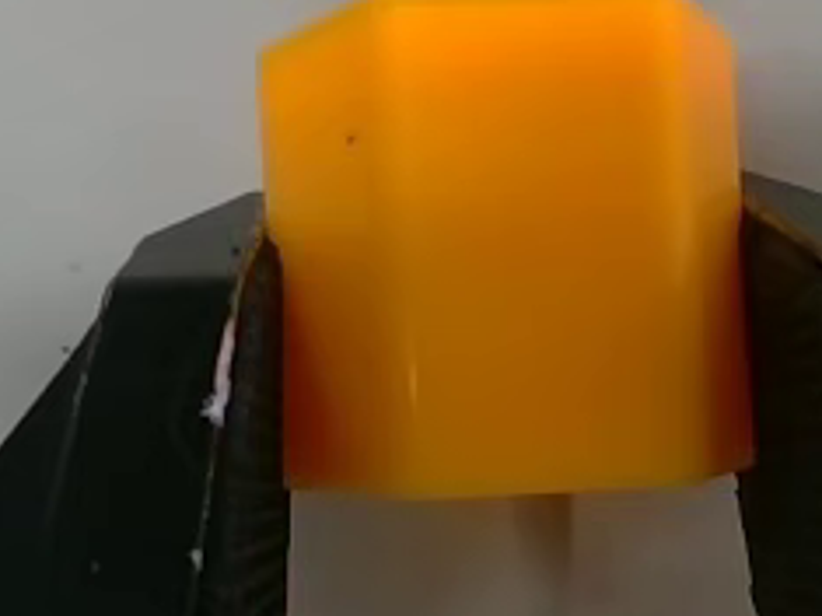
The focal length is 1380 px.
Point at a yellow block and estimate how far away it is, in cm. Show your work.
Position in the image: (501, 155)
Endpoints: (279, 246), (737, 228)
Span in the image = sqrt((737 - 279)^2 + (246 - 228)^2) = 458 px
Physical span ≈ 2.8 cm
Depth = focal length * physical span / span in the image = 1380 * 2.8 / 458 = 8.4 cm
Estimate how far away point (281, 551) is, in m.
0.087
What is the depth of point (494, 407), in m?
0.077
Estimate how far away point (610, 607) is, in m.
0.097
